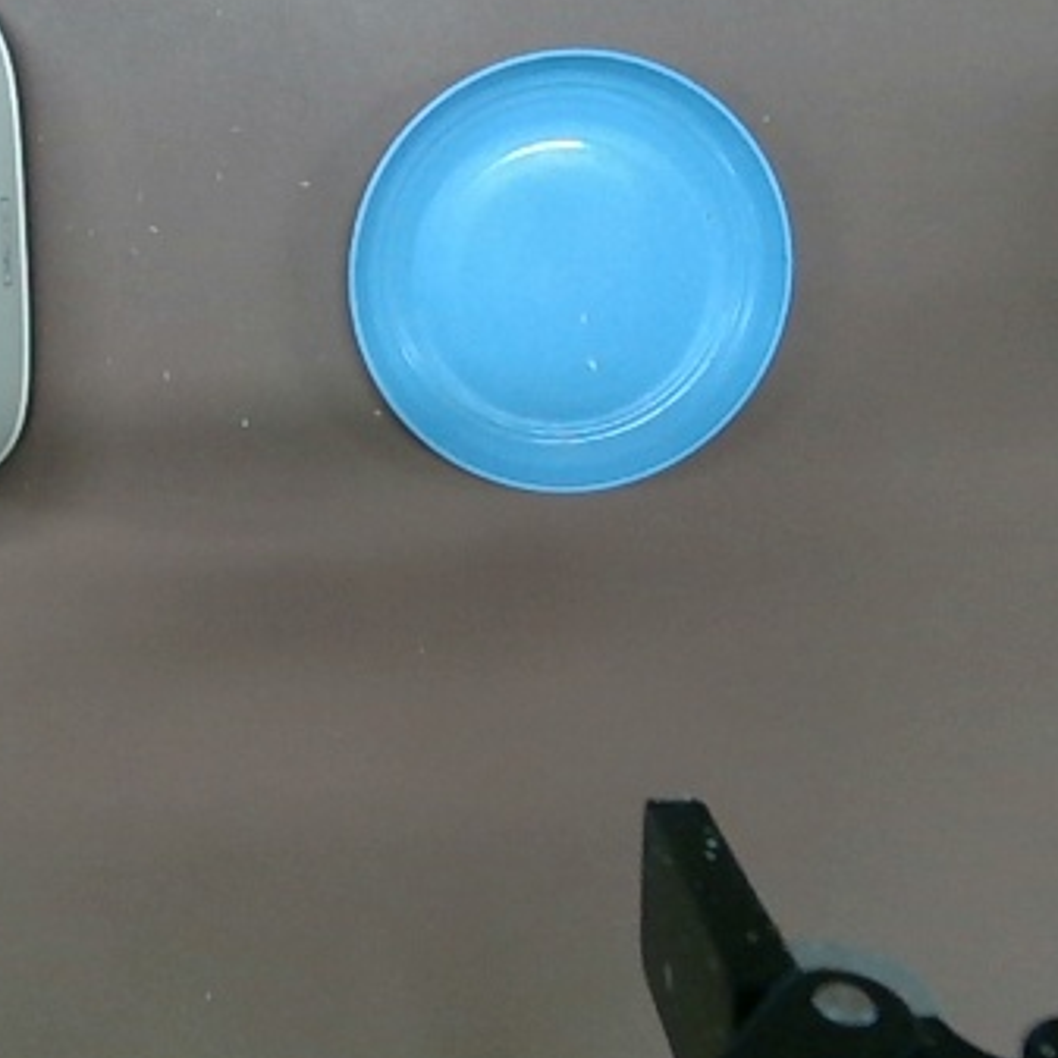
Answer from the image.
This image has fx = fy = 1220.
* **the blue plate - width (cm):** 19.7
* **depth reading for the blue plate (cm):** 55.5
